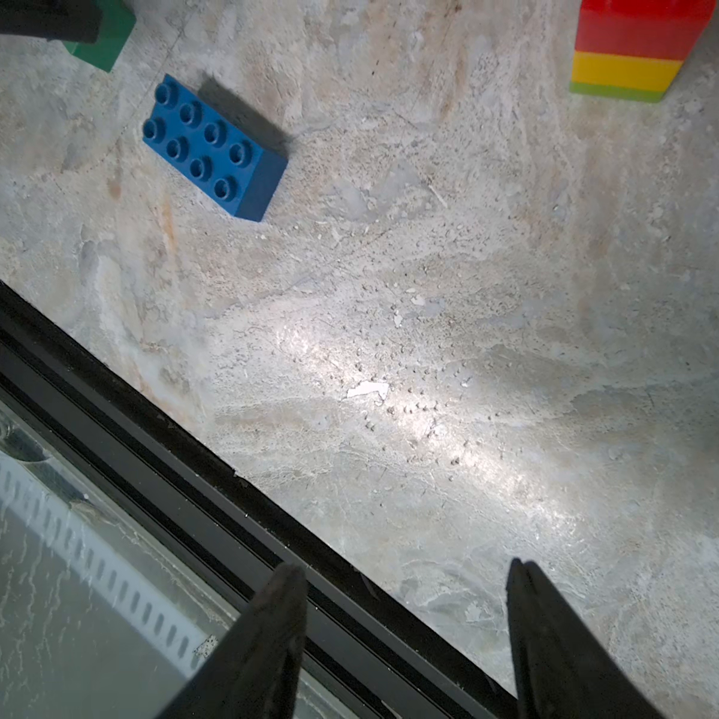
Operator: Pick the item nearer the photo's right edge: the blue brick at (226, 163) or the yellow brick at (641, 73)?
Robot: The yellow brick.
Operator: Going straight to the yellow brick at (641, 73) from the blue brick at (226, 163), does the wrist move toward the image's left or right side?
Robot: Right.
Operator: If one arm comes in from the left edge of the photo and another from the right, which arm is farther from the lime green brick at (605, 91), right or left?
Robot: Left.
